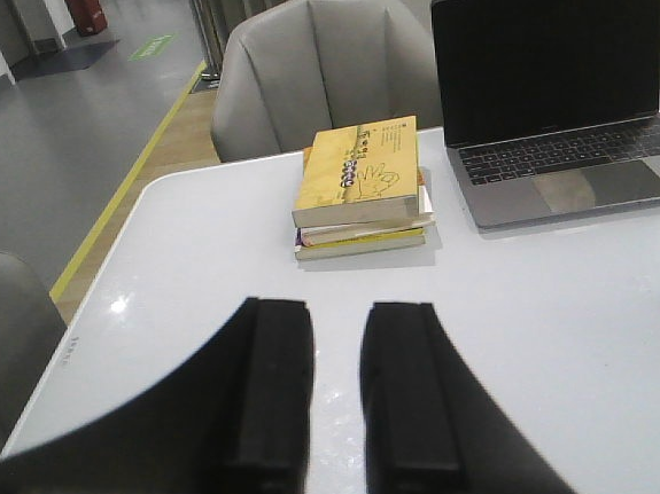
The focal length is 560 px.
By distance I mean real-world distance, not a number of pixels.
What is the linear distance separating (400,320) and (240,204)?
720mm

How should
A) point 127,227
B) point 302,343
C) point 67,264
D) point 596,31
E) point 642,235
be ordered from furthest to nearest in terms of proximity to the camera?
point 67,264
point 127,227
point 596,31
point 642,235
point 302,343

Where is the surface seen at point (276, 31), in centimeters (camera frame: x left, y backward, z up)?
(10.7, -110.1, 42.9)

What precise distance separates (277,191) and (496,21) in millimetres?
380

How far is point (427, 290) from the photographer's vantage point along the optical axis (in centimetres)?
58.7

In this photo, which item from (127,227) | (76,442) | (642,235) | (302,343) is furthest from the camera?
(127,227)

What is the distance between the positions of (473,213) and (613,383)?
26.2cm

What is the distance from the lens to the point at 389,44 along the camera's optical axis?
1.09m

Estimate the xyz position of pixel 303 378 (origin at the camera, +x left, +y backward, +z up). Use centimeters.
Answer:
(0.4, -9.1, -2.1)

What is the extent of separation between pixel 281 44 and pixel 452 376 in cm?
110.6

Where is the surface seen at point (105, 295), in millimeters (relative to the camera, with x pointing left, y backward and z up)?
(270, -690, -57)

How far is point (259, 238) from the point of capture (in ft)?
2.38

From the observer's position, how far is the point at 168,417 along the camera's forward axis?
7.4cm

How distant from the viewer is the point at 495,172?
0.73 meters

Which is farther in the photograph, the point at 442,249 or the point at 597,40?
the point at 597,40

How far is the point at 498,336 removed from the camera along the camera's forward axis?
1.703 ft

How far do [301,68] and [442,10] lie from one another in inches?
17.69

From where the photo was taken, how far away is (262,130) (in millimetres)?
1120

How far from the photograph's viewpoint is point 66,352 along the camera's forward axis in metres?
0.62

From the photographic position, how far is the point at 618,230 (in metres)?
0.60

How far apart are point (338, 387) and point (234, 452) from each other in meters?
0.44

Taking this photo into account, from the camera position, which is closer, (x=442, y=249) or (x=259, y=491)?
(x=259, y=491)

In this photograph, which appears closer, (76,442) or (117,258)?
(76,442)
